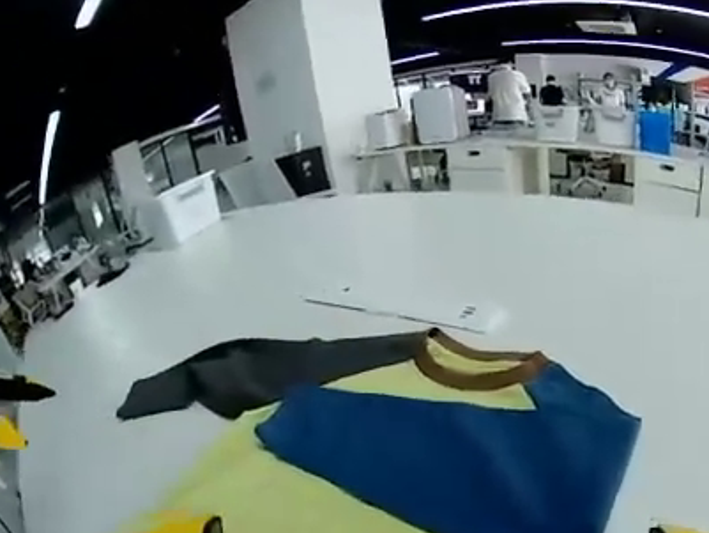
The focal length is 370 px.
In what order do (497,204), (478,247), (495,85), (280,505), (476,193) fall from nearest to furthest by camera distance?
(280,505) < (478,247) < (497,204) < (476,193) < (495,85)

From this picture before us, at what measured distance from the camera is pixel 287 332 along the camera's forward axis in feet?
1.643

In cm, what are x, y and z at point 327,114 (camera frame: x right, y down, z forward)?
(-24.3, -116.6, 268.1)

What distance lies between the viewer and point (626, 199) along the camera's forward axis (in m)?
3.135

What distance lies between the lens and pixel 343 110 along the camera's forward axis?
2.787m

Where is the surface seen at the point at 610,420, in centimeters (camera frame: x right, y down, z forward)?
(20.1, 11.5, 22.3)

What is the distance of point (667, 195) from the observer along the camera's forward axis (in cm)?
146.8

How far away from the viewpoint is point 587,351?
314mm

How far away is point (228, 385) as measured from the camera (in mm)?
410

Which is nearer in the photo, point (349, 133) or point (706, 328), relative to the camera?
point (706, 328)

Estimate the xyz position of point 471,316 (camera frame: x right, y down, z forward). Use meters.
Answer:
(0.138, 0.057, 0.423)

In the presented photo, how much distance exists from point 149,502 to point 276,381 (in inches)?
7.68

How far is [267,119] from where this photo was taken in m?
2.931

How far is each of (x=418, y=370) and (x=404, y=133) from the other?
8.015ft

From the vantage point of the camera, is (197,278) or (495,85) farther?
(495,85)

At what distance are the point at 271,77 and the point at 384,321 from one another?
2910mm

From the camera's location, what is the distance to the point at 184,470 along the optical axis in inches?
12.04

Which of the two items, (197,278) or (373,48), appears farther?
(373,48)

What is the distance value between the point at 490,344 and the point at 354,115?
2.832 m

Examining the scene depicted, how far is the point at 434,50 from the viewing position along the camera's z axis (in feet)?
19.763

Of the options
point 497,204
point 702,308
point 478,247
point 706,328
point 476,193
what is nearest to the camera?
point 706,328

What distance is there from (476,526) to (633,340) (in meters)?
0.269

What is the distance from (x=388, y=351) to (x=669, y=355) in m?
0.306
